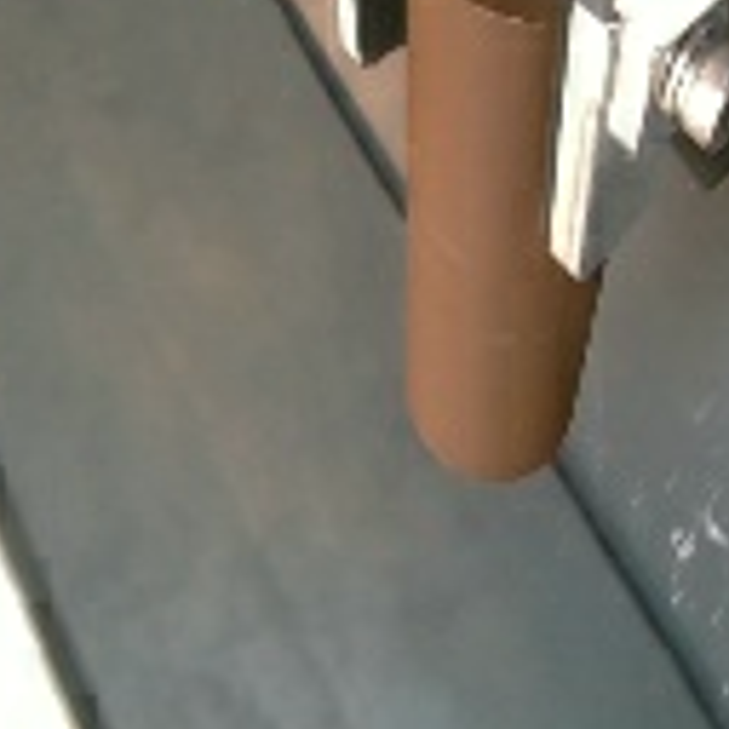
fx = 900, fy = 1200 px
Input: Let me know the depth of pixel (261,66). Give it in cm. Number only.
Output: 45.5
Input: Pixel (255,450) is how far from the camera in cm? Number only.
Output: 40.2
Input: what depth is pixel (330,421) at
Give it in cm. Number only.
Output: 40.4
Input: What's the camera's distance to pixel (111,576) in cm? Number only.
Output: 39.2
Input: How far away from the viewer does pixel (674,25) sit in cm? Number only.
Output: 9.6
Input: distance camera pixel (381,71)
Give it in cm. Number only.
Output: 43.8
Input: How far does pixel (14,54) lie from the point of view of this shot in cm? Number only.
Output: 46.3
